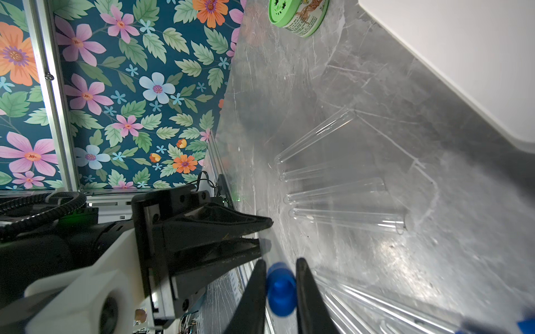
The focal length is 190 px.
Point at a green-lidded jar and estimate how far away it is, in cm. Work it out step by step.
Location: (298, 15)
Opposite edges: (269, 18), (323, 18)
Size in the image = 323 − 269 = 54 px
Physical size ≈ 7.1 cm
Distance = focal length × physical size ÷ size in the image = 190 × 7.1 ÷ 54 = 25.0 cm
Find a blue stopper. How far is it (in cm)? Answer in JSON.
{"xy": [281, 291], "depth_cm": 8.0}
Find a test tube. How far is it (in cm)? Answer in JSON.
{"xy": [372, 184], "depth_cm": 17.9}
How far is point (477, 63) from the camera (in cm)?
8.6
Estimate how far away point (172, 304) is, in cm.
15.0
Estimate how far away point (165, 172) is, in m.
0.75
